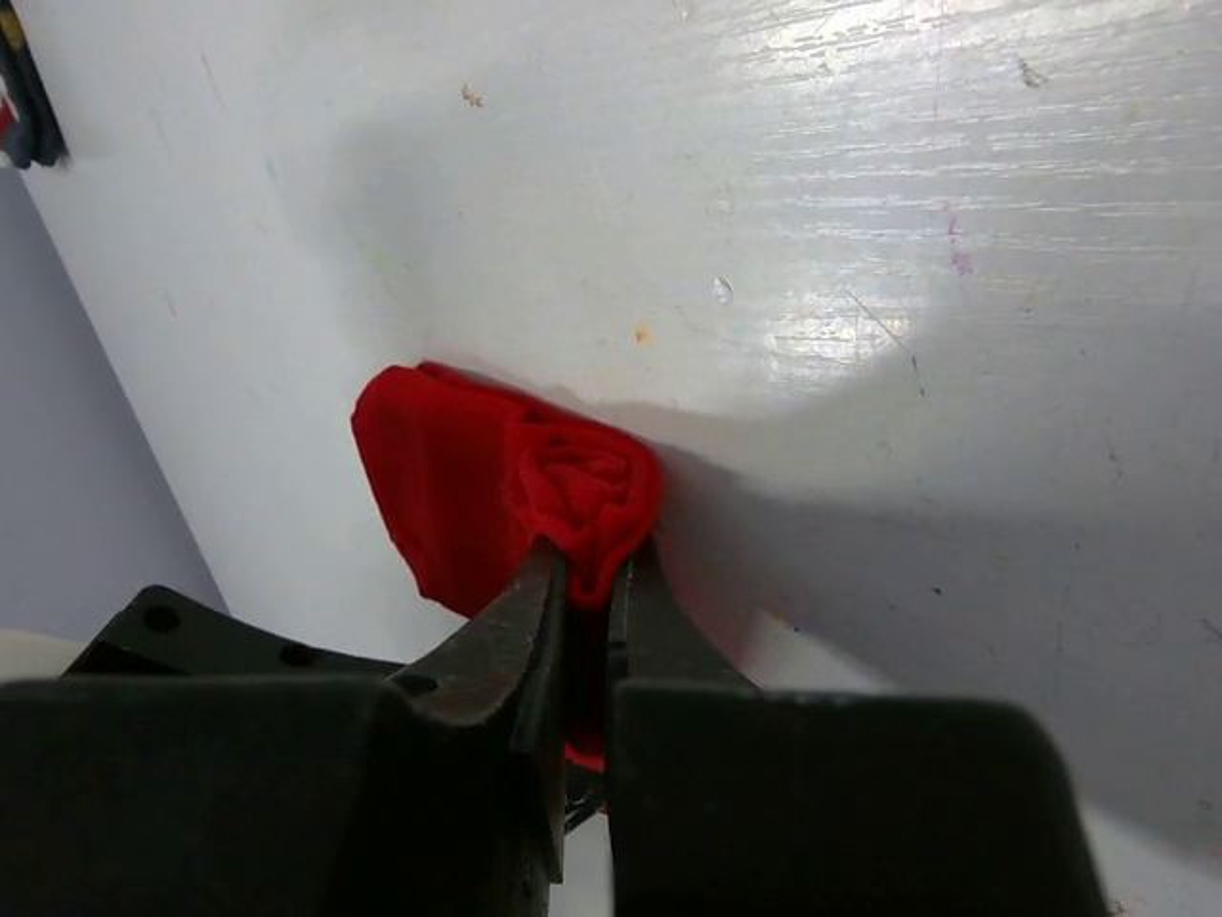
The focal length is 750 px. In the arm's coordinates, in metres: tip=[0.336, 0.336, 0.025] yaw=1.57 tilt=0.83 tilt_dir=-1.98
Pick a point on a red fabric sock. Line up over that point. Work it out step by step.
Red fabric sock: at (482, 469)
Going straight down, the gripper lands at: (643, 520)
Offset right in the picture ≈ -0.039 m
Offset up in the picture ≈ 0.000 m
Picture right, in the arm's axes = (cos(yaw), sin(yaw)) = (cos(1.57), sin(1.57)) = (0.001, 1.000)
Picture up, in the arm's axes = (-sin(yaw), cos(yaw)) = (-1.000, 0.001)
Move = offset right × picture right + offset up × picture up = -0.039 × (0.001, 1.000) + 0.000 × (-1.000, 0.001) = (0.000, -0.039) m
New position = tip + move = (0.336, 0.336) + (0.000, -0.039) = (0.336, 0.297) m
Length of the move = √(0.000² + (-0.039)²) = 0.039 m
Lined up before the move (within 0.02 m)? 0.039 ≥ 0.02, so no
